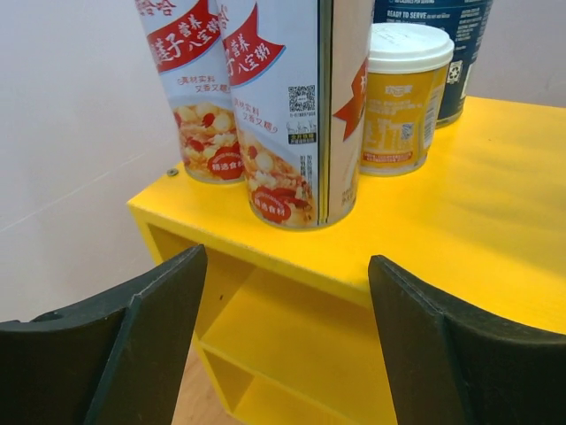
- Which is closer: the point at 82,266, the point at 513,122?
(A) the point at 82,266
(B) the point at 513,122
- B
- Is the point at 202,118 out past 300 mm from the camera?
(A) Yes
(B) No
- B
- By how much does the camera's distance to the point at 42,51 exceed its distance to the point at 531,250?
(A) 187 mm
(B) 96 mm
- A
- Which is closest to the camera between the point at 460,178 and the point at 464,88?
(A) the point at 464,88
(B) the point at 460,178
- B
- Taking depth into account, what's the distance between the point at 202,118 and the point at 513,122?
(A) 71 mm
(B) 128 mm
(C) 420 mm
(D) 232 mm
- D
- How far are the point at 531,250 and the point at 464,88 from each other?
(A) 74 mm
(B) 138 mm
(C) 258 mm
(D) 39 mm
- B
